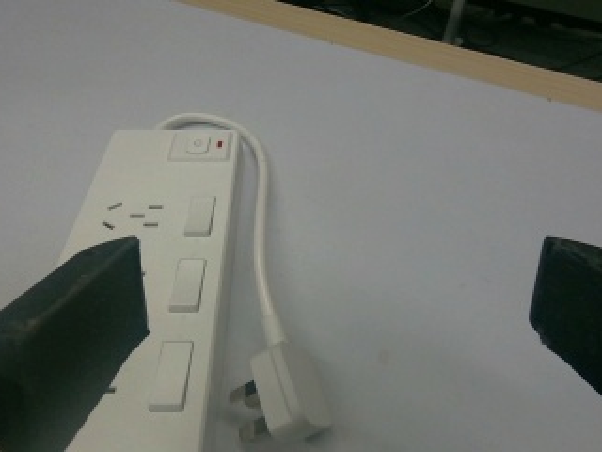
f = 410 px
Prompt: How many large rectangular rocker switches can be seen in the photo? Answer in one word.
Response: Three

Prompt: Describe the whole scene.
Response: A white electrical extension unit lies on a pale tabletop, with its cord curling around beside it. Dark gripper fingers show at the left and right edges. The table has a light wood-coloured edge, and the area beyond it is dark.

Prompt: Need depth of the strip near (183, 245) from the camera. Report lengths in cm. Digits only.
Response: 21.6

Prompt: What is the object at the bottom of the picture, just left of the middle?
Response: It is a white electrical plug with metal pins.

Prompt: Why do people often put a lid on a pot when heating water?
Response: A lid keeps the heat in, so the water boils faster.

